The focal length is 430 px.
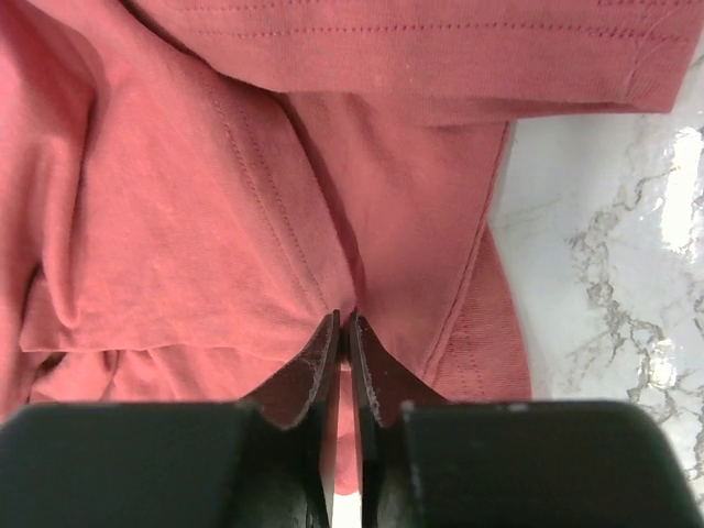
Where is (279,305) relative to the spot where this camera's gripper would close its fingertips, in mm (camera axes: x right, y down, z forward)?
(-24, -6, 11)

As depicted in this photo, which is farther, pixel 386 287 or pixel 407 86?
pixel 386 287

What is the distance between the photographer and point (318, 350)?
11.0cm

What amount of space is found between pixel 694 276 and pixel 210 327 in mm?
168

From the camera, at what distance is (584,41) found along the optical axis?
89mm

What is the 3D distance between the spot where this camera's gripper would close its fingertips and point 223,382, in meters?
0.081

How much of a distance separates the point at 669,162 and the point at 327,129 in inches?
3.60

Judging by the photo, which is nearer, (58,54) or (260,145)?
(260,145)

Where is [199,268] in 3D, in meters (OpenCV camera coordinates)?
(-0.061, 0.002, 0.174)

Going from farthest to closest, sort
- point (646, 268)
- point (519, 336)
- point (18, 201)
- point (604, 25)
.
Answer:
point (18, 201), point (519, 336), point (646, 268), point (604, 25)

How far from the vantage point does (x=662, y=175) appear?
10.5cm

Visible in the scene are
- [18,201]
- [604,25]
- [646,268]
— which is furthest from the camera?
[18,201]

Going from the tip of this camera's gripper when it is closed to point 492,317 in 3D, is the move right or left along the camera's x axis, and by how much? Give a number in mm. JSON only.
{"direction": "right", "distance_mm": 46}

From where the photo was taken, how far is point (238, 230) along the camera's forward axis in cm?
15.9

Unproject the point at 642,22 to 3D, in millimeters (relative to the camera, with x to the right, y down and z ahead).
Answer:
(58, -48, 84)

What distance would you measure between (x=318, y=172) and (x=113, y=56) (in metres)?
0.084

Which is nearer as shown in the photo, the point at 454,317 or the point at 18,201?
the point at 454,317

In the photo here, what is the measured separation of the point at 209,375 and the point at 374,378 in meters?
0.133

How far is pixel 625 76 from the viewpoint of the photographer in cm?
8.9

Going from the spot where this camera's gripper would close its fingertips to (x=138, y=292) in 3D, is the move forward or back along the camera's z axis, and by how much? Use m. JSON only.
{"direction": "forward", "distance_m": 0.041}

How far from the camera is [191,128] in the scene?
127 millimetres

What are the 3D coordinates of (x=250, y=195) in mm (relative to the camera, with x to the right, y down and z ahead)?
(-31, -22, 133)

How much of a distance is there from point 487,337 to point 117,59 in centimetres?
15.7

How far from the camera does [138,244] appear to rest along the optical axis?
0.179 metres

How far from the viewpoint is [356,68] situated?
103mm

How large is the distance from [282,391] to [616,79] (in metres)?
0.095

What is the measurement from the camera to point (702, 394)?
0.386ft
